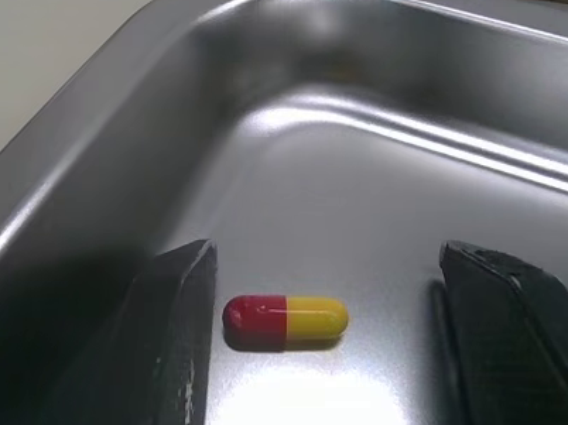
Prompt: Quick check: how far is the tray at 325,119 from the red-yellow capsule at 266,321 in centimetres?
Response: 5.4

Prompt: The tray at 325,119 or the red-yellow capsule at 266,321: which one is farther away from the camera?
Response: tray

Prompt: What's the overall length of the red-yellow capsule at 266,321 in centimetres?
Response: 2.0

